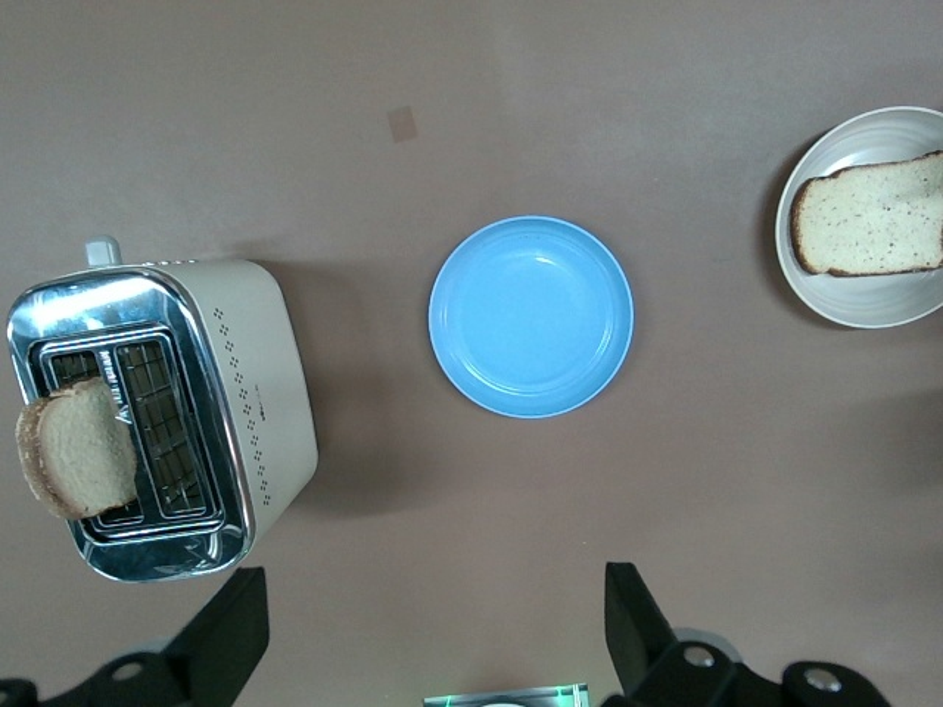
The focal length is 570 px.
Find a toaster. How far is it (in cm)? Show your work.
Location: (187, 339)
Endpoints: (129, 265), (216, 570)
Size in pixels = sqrt((216 - 129)^2 + (570 - 265)^2) = 317 px
Physical size ≈ 24.4 cm
Depth = focal length * physical size / size in pixels = 570 * 24.4 / 317 = 43.9 cm
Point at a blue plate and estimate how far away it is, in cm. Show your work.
Location: (532, 315)
Endpoints: (429, 317), (632, 317)
Size in pixels = 632 - 429 = 203 px
Physical size ≈ 20.0 cm
Depth = focal length * physical size / size in pixels = 570 * 20.0 / 203 = 56.2 cm
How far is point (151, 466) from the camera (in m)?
0.445
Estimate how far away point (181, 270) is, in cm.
43.8
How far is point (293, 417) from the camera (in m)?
0.547
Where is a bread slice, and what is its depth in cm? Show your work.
Location: (870, 220)
Endpoints: (864, 165), (874, 275)
Size in pixels = sqrt((874 - 864)^2 + (275 - 165)^2) = 110 px
Physical size ≈ 10.2 cm
Depth = focal length * physical size / size in pixels = 570 * 10.2 / 110 = 52.9 cm
